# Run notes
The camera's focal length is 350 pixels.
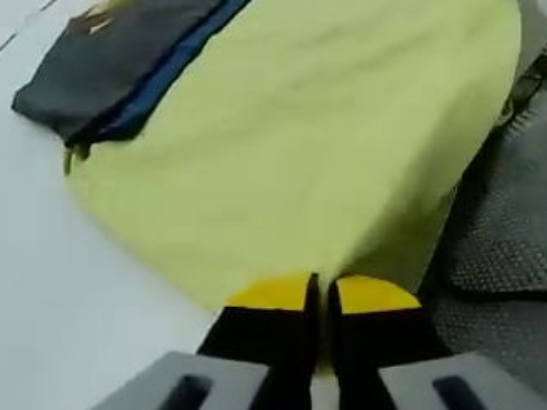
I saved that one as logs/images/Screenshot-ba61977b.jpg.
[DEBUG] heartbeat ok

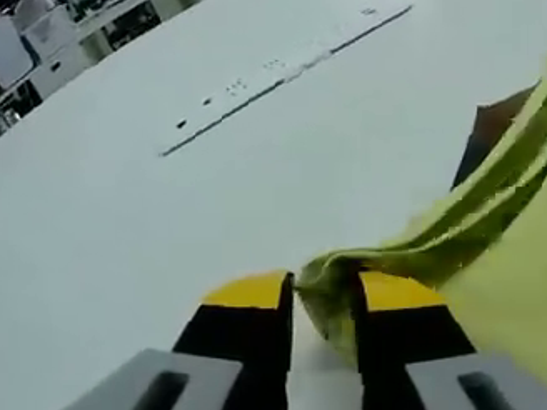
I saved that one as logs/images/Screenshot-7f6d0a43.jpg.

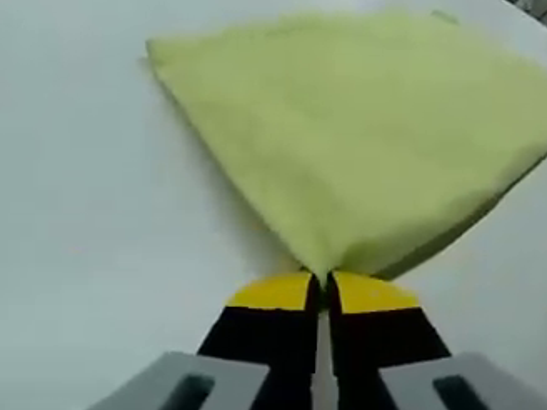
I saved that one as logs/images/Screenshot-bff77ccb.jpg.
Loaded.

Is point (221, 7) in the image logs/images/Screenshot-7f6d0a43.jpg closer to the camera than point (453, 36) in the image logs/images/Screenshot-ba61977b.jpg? No
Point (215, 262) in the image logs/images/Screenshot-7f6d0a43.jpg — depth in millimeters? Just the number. 188
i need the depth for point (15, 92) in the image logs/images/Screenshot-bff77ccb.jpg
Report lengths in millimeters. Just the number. 185
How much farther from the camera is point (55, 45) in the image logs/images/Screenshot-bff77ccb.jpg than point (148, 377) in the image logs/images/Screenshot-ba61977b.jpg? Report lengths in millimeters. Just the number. 156
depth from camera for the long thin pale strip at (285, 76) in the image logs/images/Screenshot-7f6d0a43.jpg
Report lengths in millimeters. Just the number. 295
